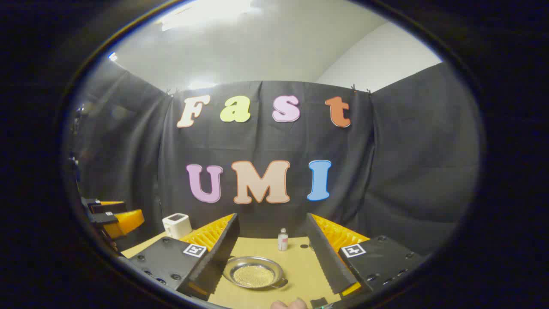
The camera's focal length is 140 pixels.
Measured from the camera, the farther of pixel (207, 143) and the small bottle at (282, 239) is pixel (207, 143).
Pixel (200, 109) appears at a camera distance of eighty-seven centimetres.
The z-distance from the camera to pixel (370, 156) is ninety-two centimetres.
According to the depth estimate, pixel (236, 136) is eighty-eight centimetres from the camera.
